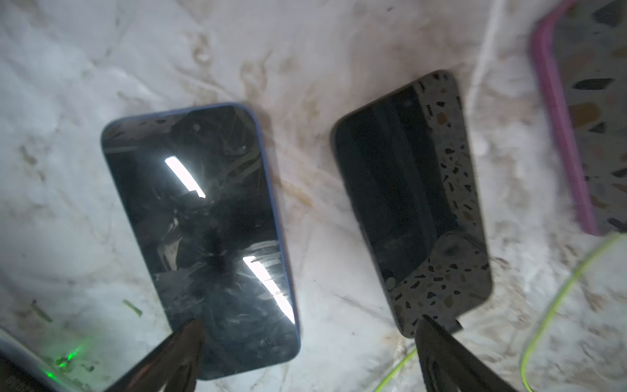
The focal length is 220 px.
required TCP move to reach the phone seen at (401,149): 4.9 cm right; 5.9 cm up; 5.5 cm forward
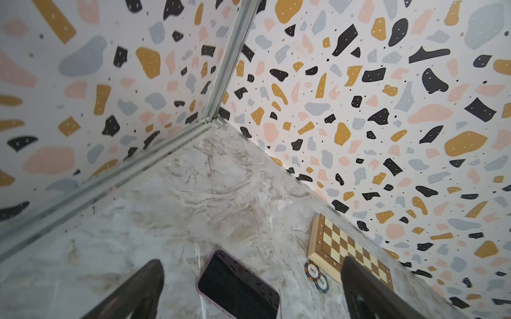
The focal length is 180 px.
required TCP move to reach the phone seen at (233,288): 3.2 cm left; 21.8 cm down; 11.9 cm forward
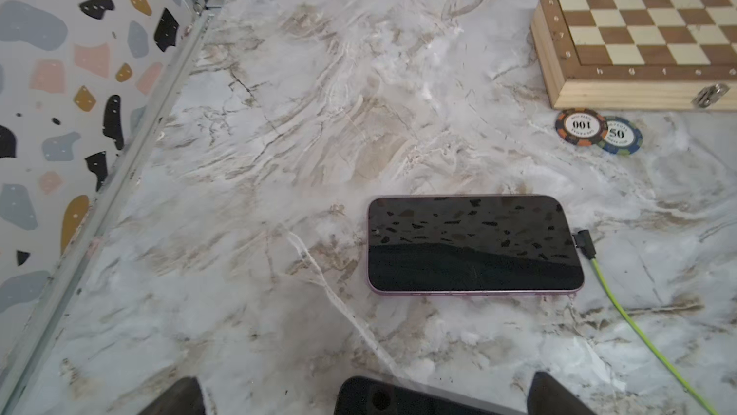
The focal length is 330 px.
required TCP move to reach the chessboard seen at (638,51): 24.1 cm right; 7.2 cm up; 25.2 cm forward
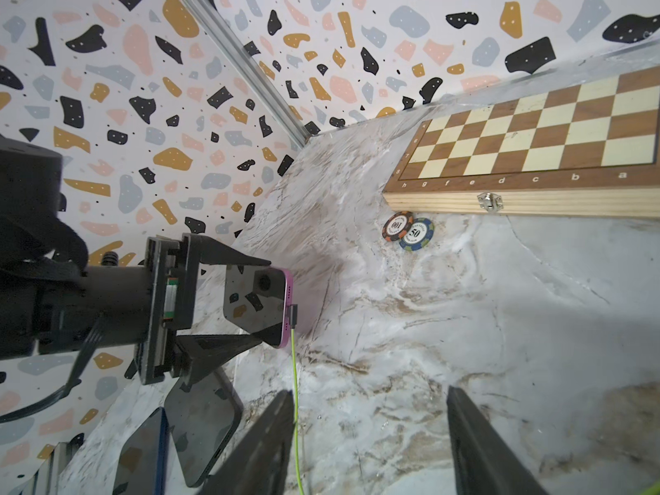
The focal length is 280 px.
required TCP move to reach the black phone seen at (141,461): 26.2 cm left; 25.7 cm down; 11.5 cm forward
